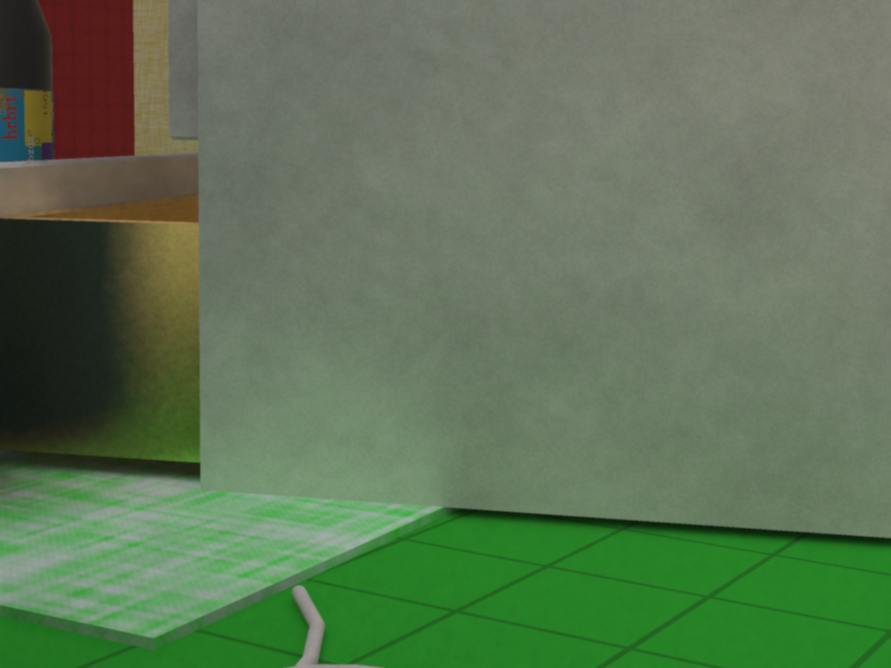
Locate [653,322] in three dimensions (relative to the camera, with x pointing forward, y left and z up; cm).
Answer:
(39.3, -5.3, 0.3)

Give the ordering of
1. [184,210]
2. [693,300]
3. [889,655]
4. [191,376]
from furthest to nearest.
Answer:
[184,210]
[191,376]
[693,300]
[889,655]

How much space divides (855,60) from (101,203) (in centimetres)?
25.7

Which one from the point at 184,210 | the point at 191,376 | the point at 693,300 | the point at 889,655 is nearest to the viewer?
the point at 889,655

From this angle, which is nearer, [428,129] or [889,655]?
[889,655]

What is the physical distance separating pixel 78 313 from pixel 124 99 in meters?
3.39

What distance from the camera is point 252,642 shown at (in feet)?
1.02

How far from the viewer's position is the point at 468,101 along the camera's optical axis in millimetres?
395

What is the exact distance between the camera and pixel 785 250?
1.259 feet

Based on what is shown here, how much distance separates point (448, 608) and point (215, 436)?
114 mm

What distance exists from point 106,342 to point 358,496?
3.39 inches

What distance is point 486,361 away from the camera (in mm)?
404

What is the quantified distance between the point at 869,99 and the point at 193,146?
1.18 metres

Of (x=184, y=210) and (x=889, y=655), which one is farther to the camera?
(x=184, y=210)

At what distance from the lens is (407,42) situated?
39.7 centimetres

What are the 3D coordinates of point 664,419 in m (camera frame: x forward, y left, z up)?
(0.396, -0.056, -0.022)

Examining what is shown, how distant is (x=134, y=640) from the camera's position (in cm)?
30.7

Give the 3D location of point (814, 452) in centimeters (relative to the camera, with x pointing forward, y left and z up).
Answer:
(38.9, -9.3, -3.0)

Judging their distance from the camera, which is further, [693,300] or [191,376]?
[191,376]

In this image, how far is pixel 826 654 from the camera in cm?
30.9

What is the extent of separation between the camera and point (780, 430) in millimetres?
390

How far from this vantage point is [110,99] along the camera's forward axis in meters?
3.67

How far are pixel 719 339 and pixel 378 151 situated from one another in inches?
3.97
